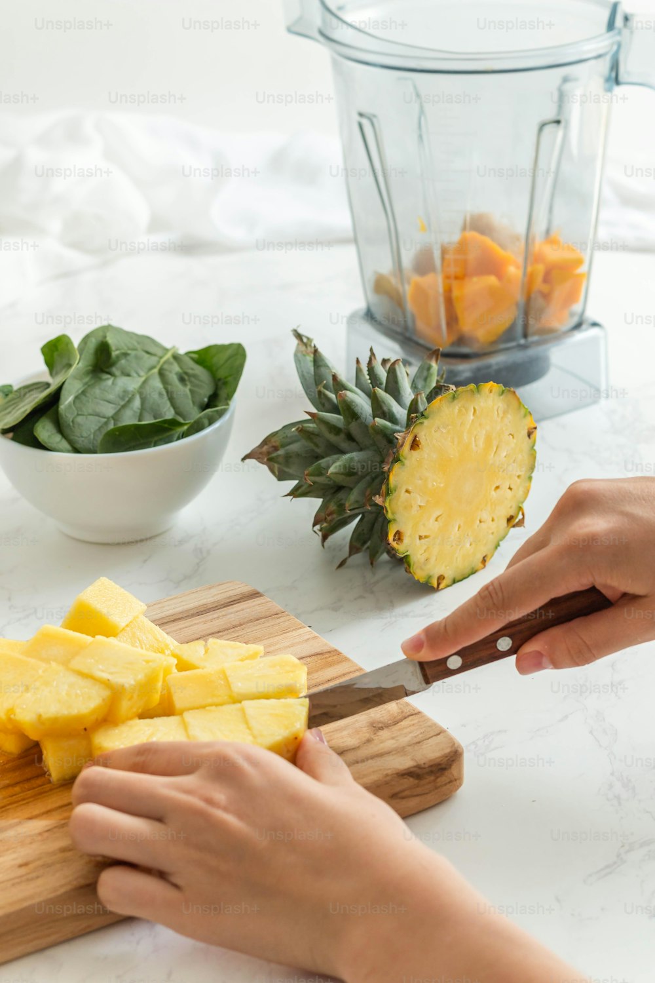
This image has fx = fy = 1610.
If I'm looking through this camera, how far away is the sliced pineapple top?
a) 1676 mm b) 818 mm
-> b
Depth of the blender base from the viewer?
a) 1968 mm b) 504 mm c) 996 mm
-> c
Between the kitchen knife at x=448, y=666 and the surface at x=466, y=94, which is at greater depth?
a) the surface at x=466, y=94 b) the kitchen knife at x=448, y=666
-> a
In terms of depth, which comes first from the camera: the pineapple crown or the yellow pineapple cube at x=60, y=703?
a) the pineapple crown b) the yellow pineapple cube
-> b
For this image, determine the depth of the surface at x=612, y=513.
a) 461 mm b) 1854 mm c) 1166 mm d) 733 mm
-> d
Looking at this photo, what's the depth of the surface at x=389, y=14?
a) 504 mm b) 990 mm
-> b
From the camera, how far is the surface at x=393, y=232?
a) 1004 mm b) 2003 mm c) 503 mm
-> a
